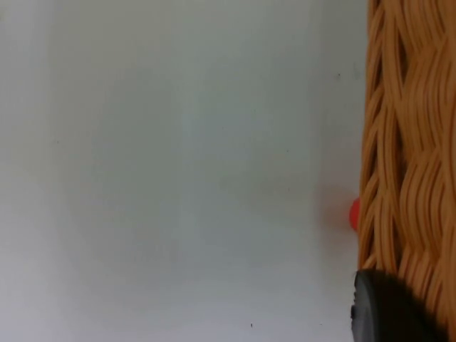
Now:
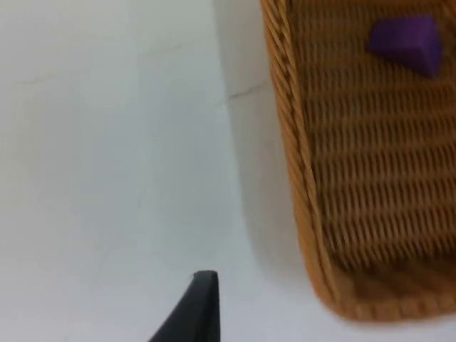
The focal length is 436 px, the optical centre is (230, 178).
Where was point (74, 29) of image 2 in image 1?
out of view
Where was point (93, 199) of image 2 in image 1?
out of view
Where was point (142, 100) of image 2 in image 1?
out of view
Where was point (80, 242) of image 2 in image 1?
out of view
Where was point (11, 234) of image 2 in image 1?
out of view
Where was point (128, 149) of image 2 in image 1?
out of view
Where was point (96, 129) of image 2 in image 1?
out of view
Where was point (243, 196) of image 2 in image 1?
out of view
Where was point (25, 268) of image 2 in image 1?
out of view
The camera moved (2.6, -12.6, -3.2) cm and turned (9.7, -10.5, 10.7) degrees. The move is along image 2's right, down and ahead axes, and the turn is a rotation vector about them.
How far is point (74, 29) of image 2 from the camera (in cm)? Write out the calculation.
In image 1: out of view, so can't triangulate
Depth ≈ 34.0 cm
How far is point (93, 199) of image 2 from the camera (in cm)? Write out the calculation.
In image 1: out of view, so can't triangulate
Depth ≈ 31.9 cm
